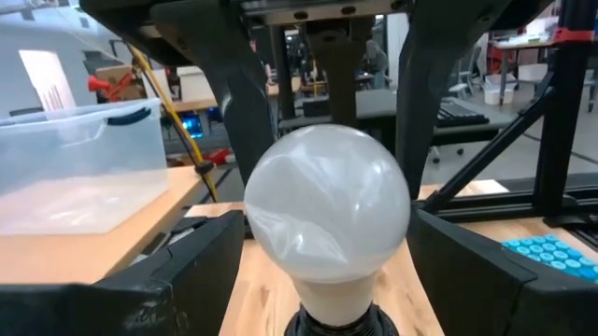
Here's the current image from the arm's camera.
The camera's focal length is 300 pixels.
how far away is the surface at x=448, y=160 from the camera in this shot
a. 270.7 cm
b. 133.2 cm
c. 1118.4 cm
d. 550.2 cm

a. 270.7 cm

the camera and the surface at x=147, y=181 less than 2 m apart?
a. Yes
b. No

a. Yes

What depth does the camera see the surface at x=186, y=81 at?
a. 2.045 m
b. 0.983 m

a. 2.045 m

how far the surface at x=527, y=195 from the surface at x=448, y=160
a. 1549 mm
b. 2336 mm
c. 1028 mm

b. 2336 mm

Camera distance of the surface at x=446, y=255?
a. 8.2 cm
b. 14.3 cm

a. 8.2 cm

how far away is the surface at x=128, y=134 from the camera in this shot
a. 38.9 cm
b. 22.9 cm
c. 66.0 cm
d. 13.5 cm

c. 66.0 cm

